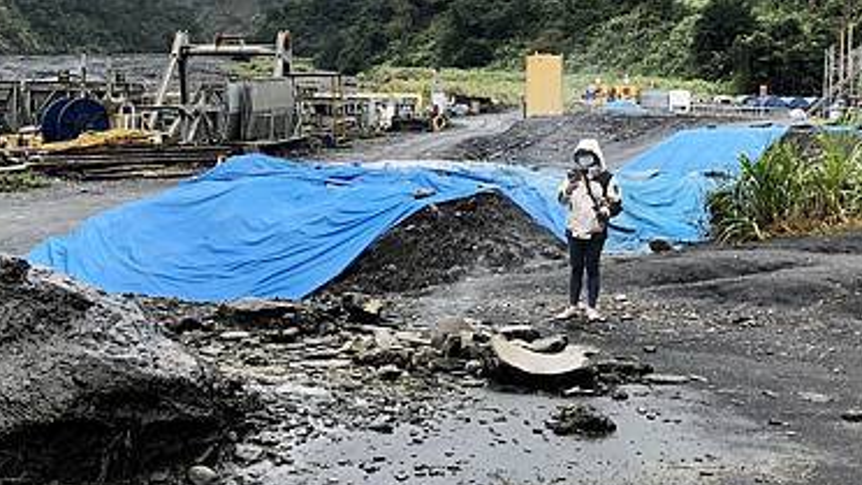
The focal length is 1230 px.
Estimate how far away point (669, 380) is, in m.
8.656
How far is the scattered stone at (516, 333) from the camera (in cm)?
939.1
